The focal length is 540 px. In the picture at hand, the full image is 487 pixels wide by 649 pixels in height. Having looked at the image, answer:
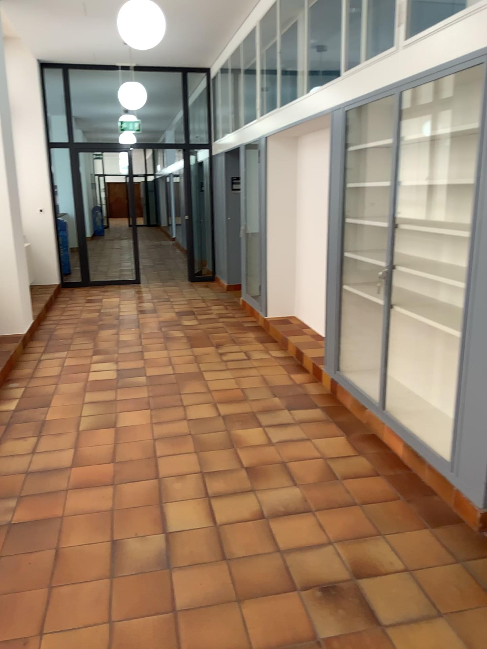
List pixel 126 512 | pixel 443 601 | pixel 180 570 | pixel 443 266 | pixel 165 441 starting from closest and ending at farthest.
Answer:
pixel 443 601, pixel 180 570, pixel 126 512, pixel 443 266, pixel 165 441

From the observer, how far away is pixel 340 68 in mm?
3938

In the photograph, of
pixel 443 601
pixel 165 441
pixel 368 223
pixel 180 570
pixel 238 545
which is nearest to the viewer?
pixel 443 601

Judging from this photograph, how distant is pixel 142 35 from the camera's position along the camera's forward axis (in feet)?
13.8

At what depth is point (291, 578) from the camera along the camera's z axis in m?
2.26

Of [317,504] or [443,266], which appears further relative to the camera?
[443,266]

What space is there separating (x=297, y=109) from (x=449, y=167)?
1.78m

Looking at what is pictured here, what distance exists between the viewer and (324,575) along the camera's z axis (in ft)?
7.45

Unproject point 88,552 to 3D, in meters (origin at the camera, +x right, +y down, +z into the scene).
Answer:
(-0.69, 1.06, 2.42)

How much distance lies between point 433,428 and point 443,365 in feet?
1.27

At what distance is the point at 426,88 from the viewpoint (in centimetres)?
337

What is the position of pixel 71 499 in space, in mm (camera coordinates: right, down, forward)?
(-909, 966, 2848)

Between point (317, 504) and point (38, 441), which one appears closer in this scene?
point (317, 504)

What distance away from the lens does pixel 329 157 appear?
3971 millimetres

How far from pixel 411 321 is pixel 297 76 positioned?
2.47 m

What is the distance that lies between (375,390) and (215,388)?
4.19 ft

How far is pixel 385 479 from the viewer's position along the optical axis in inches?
119

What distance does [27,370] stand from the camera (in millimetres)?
4867

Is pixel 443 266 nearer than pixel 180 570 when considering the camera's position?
No

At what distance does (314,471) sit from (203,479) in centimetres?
65

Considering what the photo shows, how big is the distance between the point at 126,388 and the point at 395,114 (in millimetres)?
2870

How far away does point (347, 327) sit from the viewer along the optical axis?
4359 mm

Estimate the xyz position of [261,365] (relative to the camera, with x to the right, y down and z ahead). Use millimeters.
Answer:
(174, 443, 4984)
